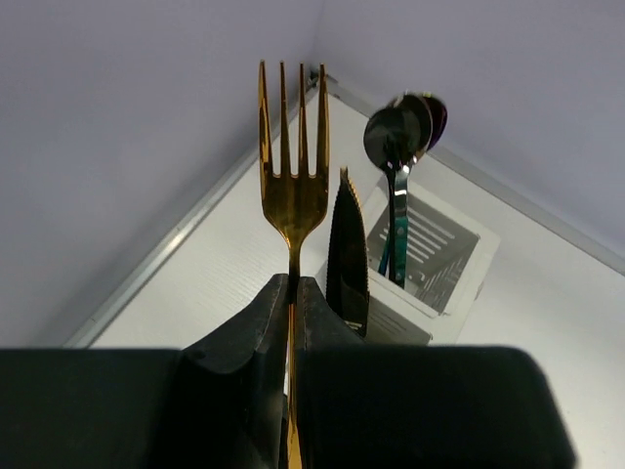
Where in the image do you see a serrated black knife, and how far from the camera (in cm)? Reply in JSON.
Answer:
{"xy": [347, 254], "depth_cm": 23.6}

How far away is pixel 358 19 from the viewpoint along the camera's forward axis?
1.415 feet

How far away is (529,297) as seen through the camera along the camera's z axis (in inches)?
16.74

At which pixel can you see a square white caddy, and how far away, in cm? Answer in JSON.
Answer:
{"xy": [459, 283], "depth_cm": 27.6}

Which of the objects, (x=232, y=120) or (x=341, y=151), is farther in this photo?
(x=341, y=151)

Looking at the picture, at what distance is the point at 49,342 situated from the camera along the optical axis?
0.346 m

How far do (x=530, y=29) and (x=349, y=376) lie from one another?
421mm

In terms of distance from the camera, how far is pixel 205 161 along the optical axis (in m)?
0.416

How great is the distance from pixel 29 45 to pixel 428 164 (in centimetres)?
41.3

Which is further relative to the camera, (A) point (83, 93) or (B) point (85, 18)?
(A) point (83, 93)

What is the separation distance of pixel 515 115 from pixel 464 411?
1.527 feet

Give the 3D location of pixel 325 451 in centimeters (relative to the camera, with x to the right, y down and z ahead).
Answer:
(0.1, 1.6, 2.8)

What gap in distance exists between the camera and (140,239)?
1.263 ft

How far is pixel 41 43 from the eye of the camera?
0.195 meters

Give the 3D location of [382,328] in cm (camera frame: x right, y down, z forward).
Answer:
(5.8, 7.0, 30.3)

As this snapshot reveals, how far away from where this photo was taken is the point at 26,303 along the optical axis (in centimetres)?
29.8

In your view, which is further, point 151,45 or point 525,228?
point 525,228

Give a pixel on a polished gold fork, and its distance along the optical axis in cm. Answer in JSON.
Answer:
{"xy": [291, 185], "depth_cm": 14.3}

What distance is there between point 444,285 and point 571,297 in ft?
0.772

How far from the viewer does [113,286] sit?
37.8cm
